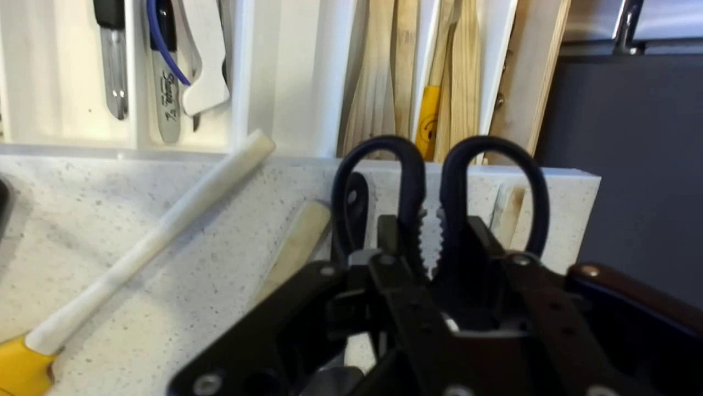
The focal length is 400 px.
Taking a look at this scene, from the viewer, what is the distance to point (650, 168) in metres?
0.40

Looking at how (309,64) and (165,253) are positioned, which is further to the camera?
(309,64)

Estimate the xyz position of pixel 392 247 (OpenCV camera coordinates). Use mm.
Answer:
(13, 16, 137)

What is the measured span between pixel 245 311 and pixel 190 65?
0.23 metres

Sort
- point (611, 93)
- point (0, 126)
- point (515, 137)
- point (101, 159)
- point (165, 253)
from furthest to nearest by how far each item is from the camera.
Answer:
point (515, 137) → point (611, 93) → point (0, 126) → point (165, 253) → point (101, 159)

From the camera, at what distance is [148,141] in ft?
1.28

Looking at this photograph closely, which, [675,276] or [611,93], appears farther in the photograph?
[611,93]

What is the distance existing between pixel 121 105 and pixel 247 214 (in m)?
0.18

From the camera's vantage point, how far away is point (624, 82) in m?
0.42

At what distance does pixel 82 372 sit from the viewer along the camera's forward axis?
1.019ft

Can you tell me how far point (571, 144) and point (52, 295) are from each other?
52.2 centimetres

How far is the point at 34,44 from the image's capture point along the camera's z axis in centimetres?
34.8

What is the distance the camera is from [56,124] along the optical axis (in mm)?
369

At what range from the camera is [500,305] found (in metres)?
0.13

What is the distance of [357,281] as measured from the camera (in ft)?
0.41

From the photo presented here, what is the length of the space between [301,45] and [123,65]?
0.17m

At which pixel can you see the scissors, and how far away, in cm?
(453,187), 16.2 cm

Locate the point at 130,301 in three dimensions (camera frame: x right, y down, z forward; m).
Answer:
(-0.168, 0.077, 0.304)
